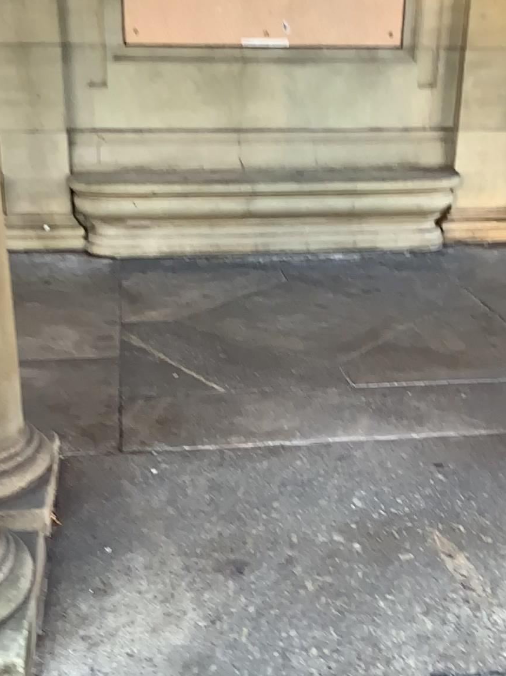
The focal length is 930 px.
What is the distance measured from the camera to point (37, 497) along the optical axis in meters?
2.75

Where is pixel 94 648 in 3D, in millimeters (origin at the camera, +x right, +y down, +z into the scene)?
(-402, 784, 2335)

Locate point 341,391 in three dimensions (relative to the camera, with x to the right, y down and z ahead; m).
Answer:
(0.37, 0.22, 3.88)

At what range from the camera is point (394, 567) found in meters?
2.68

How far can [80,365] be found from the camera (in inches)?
166

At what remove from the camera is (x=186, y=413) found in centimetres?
366

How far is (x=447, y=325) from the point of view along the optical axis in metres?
4.79

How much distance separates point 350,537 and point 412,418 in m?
0.92

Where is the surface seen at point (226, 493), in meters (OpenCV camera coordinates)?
(-0.09, 0.51, 3.08)

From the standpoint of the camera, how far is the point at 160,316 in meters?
4.94

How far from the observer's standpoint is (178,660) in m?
2.29

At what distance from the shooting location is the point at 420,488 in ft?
10.2

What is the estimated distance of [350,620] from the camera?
2450mm
